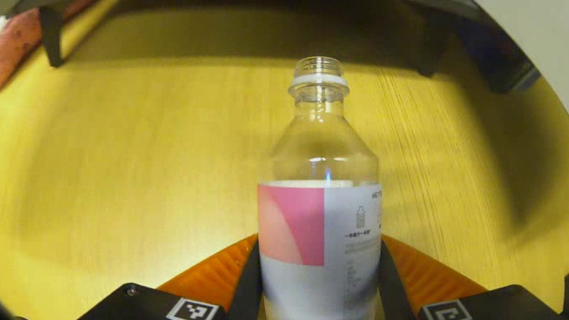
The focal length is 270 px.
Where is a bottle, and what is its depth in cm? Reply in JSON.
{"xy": [317, 189], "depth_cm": 10.7}
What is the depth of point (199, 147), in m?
0.181
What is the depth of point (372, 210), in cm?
11.5
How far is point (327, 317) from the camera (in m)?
0.095
